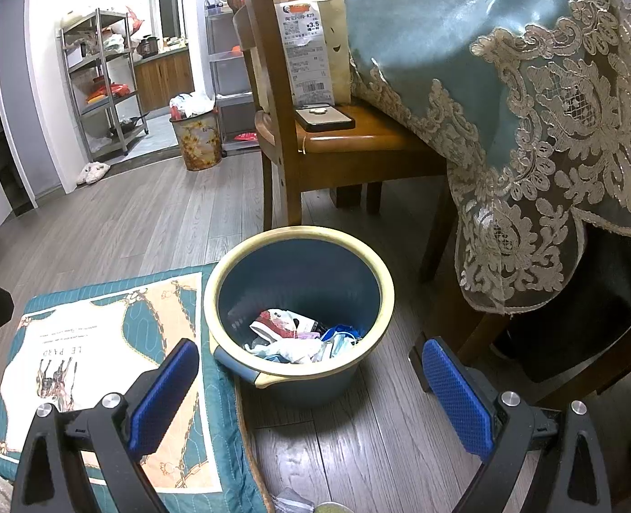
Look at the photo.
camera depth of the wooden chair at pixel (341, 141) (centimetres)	38.5
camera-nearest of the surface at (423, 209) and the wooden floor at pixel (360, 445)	wooden floor at pixel (360, 445)
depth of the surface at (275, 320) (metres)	0.519
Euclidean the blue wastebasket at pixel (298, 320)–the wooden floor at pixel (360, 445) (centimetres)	27.7
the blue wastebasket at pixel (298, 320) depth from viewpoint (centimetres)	54.4
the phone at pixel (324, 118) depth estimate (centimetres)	41.3
